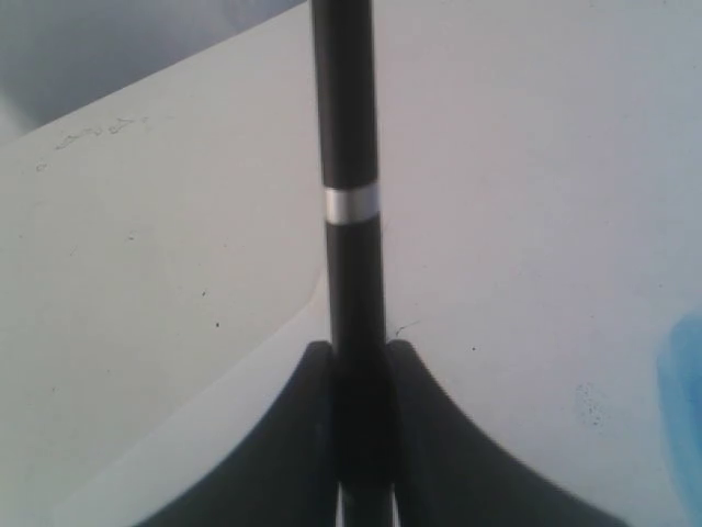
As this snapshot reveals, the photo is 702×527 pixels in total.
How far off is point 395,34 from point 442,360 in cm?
20.6

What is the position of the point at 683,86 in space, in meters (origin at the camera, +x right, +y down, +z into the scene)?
(0.163, -0.075, 0.267)

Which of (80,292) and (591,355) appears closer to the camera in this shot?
(591,355)

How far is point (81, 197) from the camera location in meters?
0.399

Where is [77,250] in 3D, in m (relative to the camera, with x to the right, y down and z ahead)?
(-0.190, 0.007, 0.381)

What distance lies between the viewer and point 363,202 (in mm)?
91

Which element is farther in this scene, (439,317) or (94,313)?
(94,313)

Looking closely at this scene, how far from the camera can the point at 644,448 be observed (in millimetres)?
221

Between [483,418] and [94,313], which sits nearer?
[483,418]

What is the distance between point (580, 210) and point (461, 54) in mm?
120

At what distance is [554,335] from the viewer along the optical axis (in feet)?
0.813

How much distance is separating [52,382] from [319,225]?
200 mm

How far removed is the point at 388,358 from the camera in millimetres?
105

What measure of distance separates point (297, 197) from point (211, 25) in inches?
9.44

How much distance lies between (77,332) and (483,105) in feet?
0.950

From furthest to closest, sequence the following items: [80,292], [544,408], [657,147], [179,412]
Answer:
[80,292]
[179,412]
[657,147]
[544,408]

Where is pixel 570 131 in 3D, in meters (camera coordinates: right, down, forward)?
(0.114, -0.056, 0.280)

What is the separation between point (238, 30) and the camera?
1.603 ft

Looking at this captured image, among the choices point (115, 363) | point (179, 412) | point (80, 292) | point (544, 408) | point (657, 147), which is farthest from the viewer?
point (80, 292)

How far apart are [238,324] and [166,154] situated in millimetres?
146

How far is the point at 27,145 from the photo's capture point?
445mm

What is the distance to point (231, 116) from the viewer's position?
1.220ft

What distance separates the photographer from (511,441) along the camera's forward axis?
239mm
